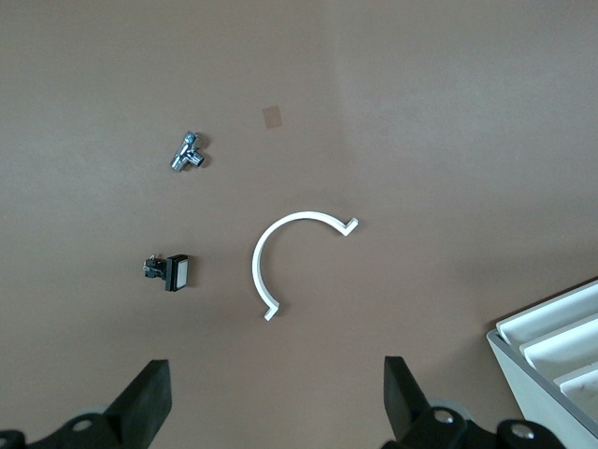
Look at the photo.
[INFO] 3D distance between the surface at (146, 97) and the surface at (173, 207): 16.2 cm.
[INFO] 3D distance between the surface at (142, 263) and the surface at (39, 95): 28.7 cm.
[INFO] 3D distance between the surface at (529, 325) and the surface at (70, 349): 70.9 cm.
